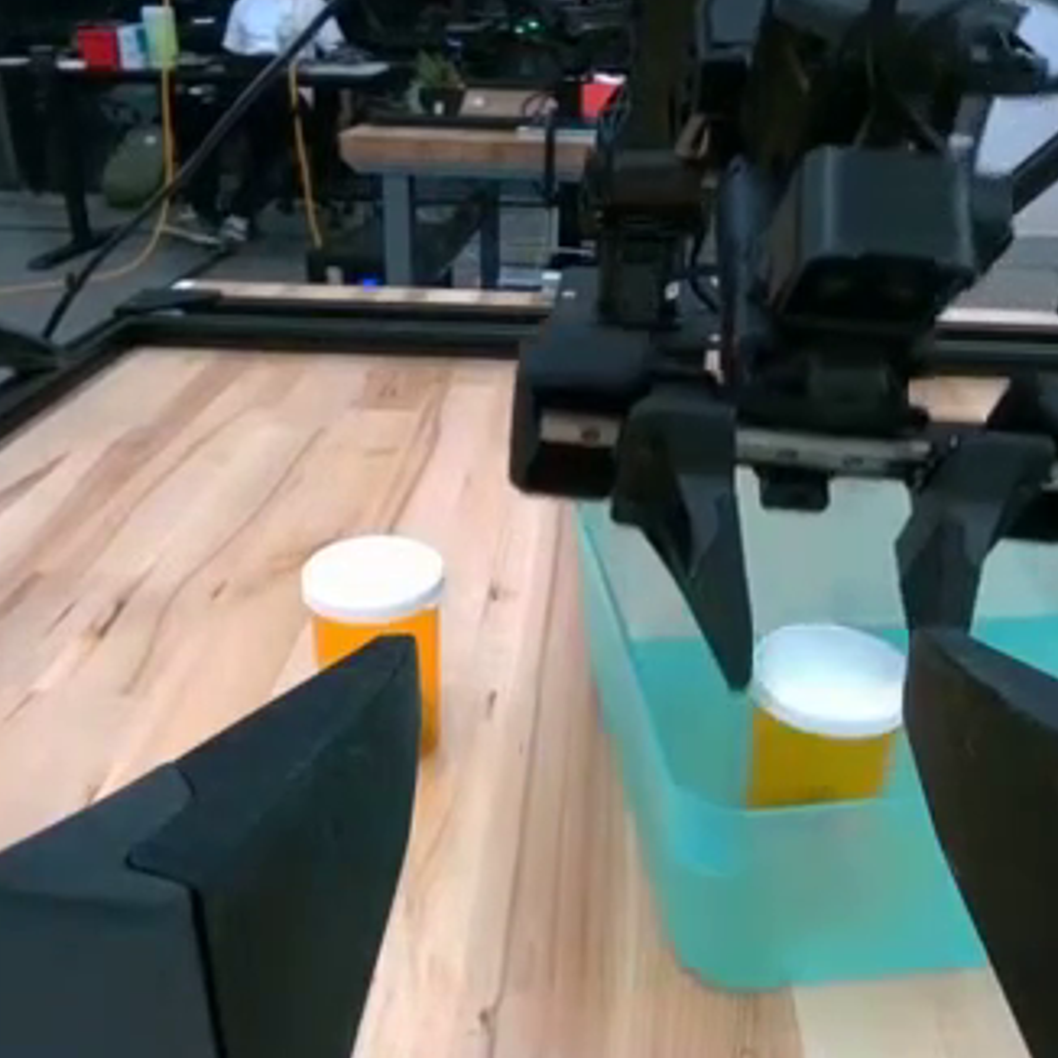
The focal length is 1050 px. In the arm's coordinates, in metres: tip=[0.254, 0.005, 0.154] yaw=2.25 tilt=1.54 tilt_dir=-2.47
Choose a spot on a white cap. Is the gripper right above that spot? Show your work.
White cap: pixel (825, 712)
Where the gripper would land: below the image
Offset right in the image ≈ 0.055 m
Offset up in the image ≈ 0.128 m
Image right, in the arm's axes = (cos(yaw), sin(yaw)) = (cos(2.25), sin(2.25)) = (-0.628, 0.778)
Image up, in the arm's axes = (-sin(yaw), cos(yaw)) = (-0.778, -0.628)
Move = offset right × image right + offset up × image up = 0.055 × (-0.628, 0.778) + 0.128 × (-0.778, -0.628) = (-0.134, -0.038) m
New position = tip + move = (0.254, 0.005) + (-0.134, -0.038) = (0.120, -0.033) m
Length of the move = √((-0.134)² + (-0.038)²) = 0.139 m
Lined up (within 0.02 m)? 0.139 ≥ 0.02, so no
